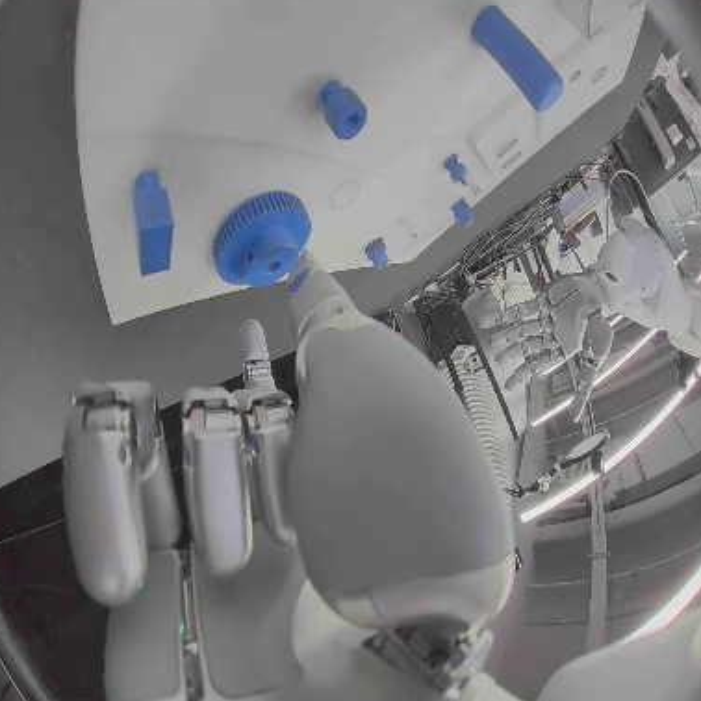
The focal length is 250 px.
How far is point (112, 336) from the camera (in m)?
0.145
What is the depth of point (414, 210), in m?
0.219
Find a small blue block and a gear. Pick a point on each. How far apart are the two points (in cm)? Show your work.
Small blue block: pixel (154, 223), depth: about 6.7 cm
Gear: pixel (262, 234), depth: about 12.5 cm
Difference across the image: about 3.0 cm
Depth difference = 12.5 - 6.7 = 5.8 cm
Distance = sqrt(difference across the image^2 + depth difference^2) = sqrt(3.0^2 + 5.8^2) = 6.5 cm
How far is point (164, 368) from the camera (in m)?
0.243
